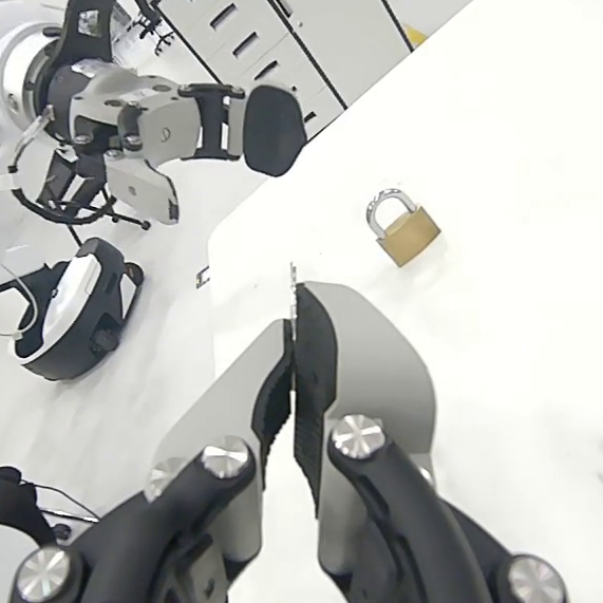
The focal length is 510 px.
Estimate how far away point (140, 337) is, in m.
2.136
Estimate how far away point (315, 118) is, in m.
2.000
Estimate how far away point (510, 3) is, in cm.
52.6
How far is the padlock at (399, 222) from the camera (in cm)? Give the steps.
Real span ~ 3.9 cm
Endpoints: (378, 241), (418, 207)
Apparent span = sqrt((418 - 378)**2 + (241 - 207)**2) = 52 px
Depth = focal length * real span / apparent span = 510 * 3.9 / 52 = 38.2 cm
